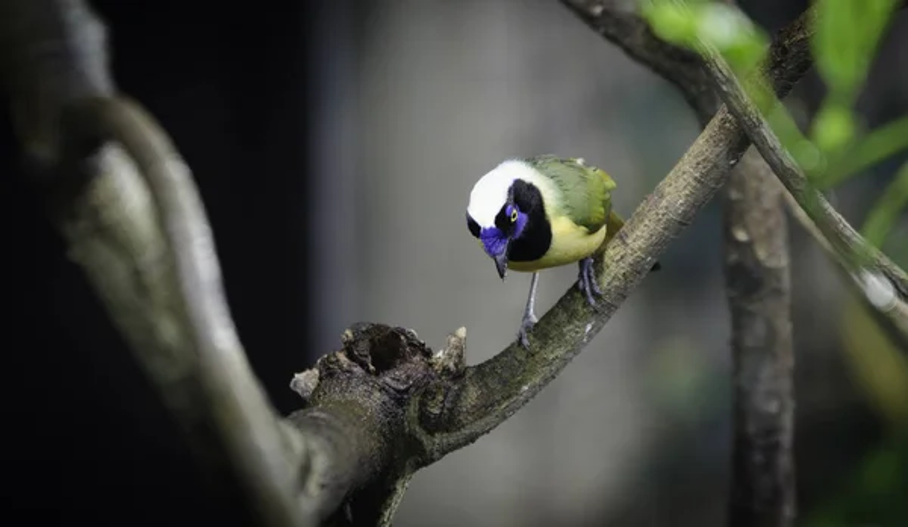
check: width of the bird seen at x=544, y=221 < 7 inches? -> yes
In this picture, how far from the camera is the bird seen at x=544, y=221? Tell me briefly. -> Its depth is about 35.6 inches.
